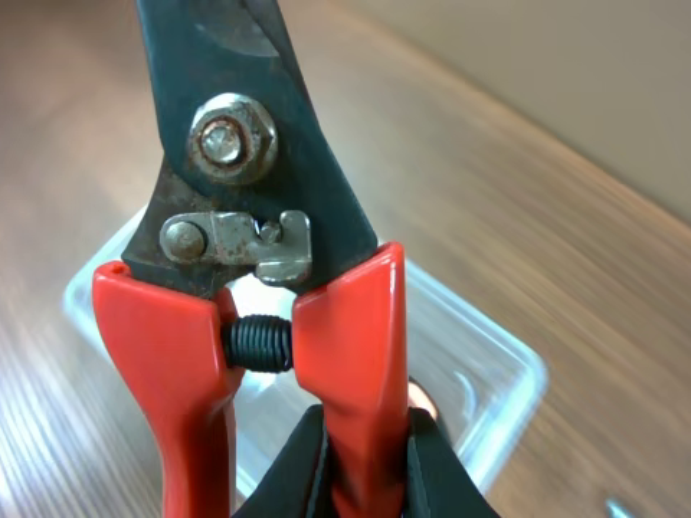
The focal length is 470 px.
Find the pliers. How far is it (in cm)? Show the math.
Pixel: (252, 213)
Opposite edges: (101, 330), (375, 236)
Size in pixels = sqrt((375 - 101)^2 + (330 - 236)^2) = 290 px
Physical size: about 4.9 cm
Depth = focal length * physical size / size in pixels = 470 * 4.9 / 290 = 7.9 cm
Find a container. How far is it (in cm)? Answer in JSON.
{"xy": [477, 367], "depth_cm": 40.6}
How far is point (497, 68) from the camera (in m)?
0.502
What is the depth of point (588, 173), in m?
0.484
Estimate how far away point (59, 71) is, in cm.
60.4
